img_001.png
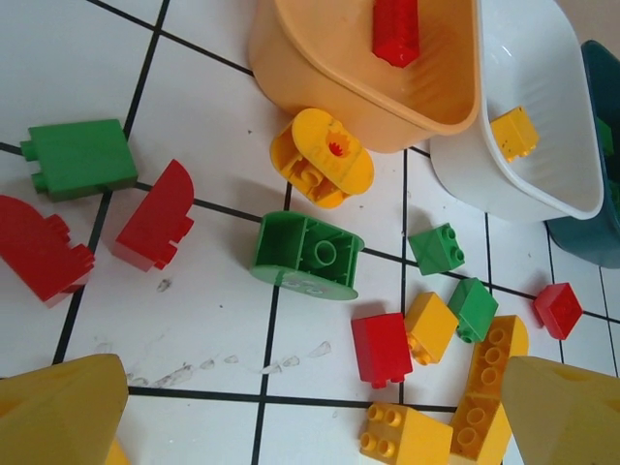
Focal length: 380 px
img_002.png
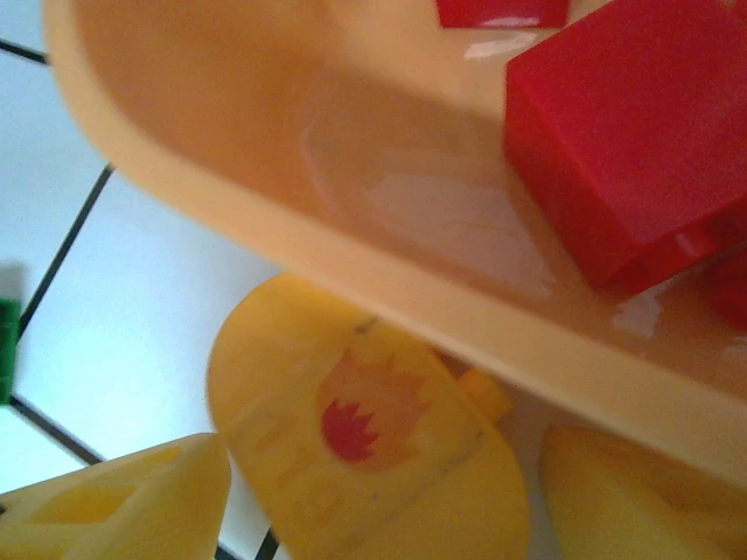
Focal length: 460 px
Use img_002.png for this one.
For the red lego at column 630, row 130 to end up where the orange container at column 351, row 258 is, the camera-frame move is 4.2 centimetres left, 2.1 centimetres down and 2.7 centimetres back.
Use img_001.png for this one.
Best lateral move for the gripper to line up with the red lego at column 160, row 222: left.
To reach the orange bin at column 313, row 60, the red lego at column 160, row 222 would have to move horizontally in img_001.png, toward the right.
